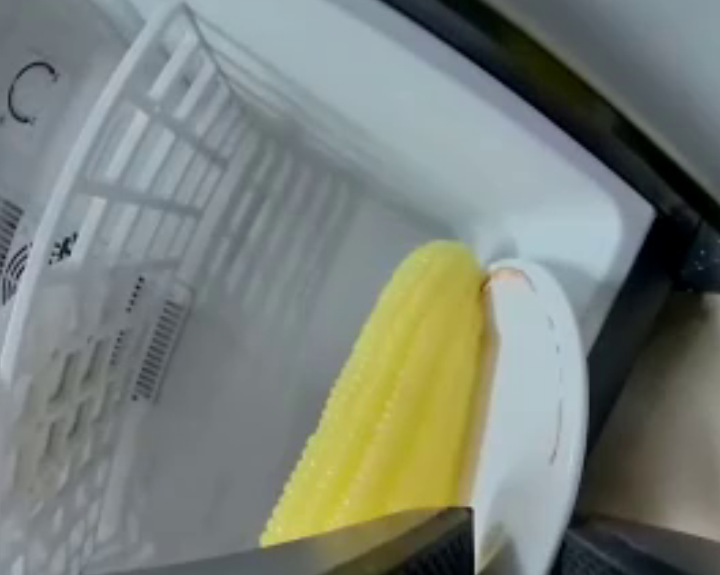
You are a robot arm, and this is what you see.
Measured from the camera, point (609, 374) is 119 mm away.
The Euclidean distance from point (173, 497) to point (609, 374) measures 340 mm.
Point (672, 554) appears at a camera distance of 59 mm.
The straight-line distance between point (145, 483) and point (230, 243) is 200 mm.
